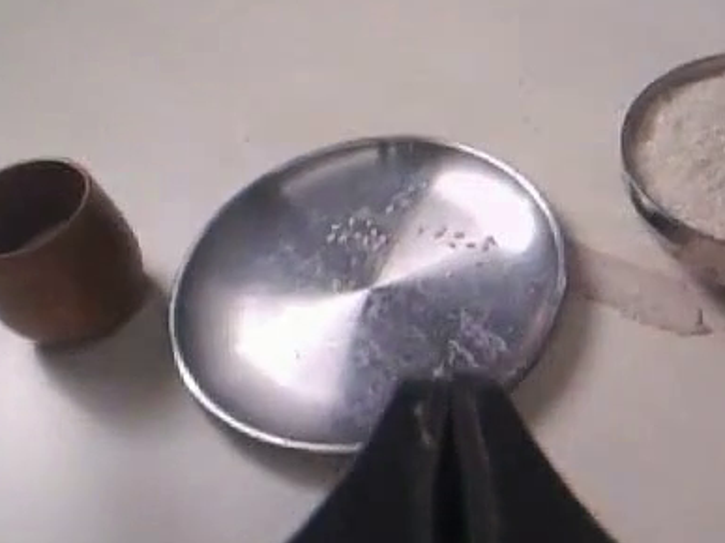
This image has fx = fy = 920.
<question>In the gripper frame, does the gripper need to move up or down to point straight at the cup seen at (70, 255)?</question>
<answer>Down</answer>
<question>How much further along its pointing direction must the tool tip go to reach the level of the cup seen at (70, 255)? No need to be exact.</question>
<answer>Around 29cm</answer>
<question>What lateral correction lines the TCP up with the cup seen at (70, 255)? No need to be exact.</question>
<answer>Left by 17cm</answer>
